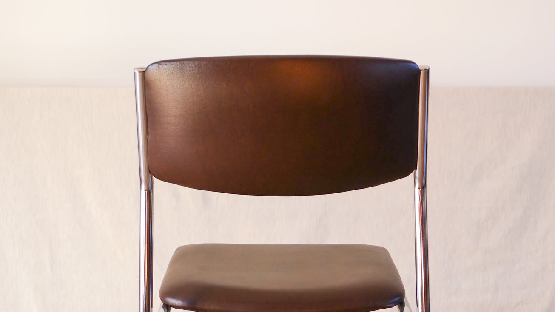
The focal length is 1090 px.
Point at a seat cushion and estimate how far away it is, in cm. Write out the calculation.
Position in the image: (280, 279)
Edges: (162, 281), (400, 281)
Span in pixels = 400 − 162 = 238 px
Real span ≈ 37.0 cm
Distance = focal length × real span / span in pixels = 1090 × 37.0 / 238 = 169.5 cm
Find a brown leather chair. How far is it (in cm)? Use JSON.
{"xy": [285, 280], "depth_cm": 171.0}
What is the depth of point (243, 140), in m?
1.583
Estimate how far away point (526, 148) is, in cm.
224.0
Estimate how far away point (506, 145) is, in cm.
223.8
